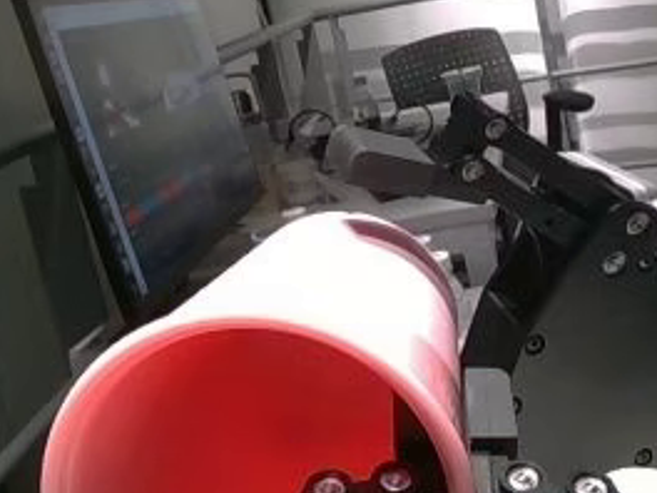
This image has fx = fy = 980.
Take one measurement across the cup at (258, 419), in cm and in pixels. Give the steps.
Actual size ≈ 7.0 cm
Opposite edges: (44, 464), (458, 377)
Apparent size = sqrt((458 - 44)^2 + (464 - 377)^2) = 423 px
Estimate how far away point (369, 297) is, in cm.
16.6
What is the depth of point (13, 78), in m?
1.652
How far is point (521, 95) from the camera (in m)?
3.066
